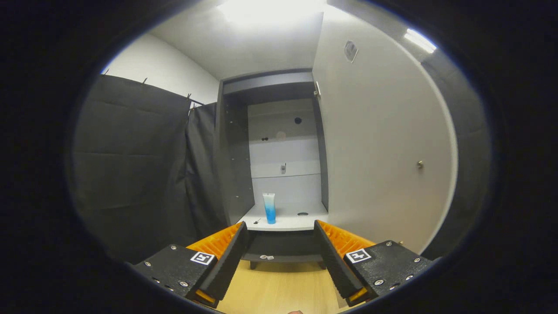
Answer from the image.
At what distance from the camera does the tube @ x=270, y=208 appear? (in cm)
45.8
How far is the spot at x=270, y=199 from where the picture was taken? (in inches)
17.9
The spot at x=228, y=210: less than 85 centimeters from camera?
yes
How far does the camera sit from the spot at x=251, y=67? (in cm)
201.2
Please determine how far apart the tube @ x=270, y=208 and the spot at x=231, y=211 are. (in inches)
5.4
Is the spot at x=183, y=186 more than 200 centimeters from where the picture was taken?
no
